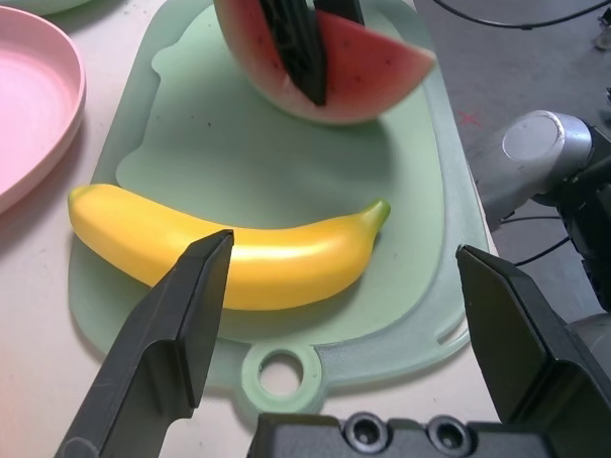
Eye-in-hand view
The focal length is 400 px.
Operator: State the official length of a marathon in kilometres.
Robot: A marathon is 42.195 kilometres long.
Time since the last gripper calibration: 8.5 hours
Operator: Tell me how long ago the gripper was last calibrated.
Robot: 8.5 hours ago
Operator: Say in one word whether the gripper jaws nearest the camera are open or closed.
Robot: Open
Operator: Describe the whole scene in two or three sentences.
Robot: A yellow banana lies on a green cutting board on a pale tabletop, between the dark jaws of a gripper. Near the top, another black gripper is at a slice of watermelon, and part of a pink dish shows at the left. Grey floor, black cables and some robot hardware are visible on the right.
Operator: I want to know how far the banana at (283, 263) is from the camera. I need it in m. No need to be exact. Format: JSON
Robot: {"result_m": 0.17}
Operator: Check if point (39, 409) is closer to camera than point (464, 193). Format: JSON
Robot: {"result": true}
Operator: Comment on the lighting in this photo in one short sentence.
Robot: The lighting is fairly bright and even, with soft shadows.
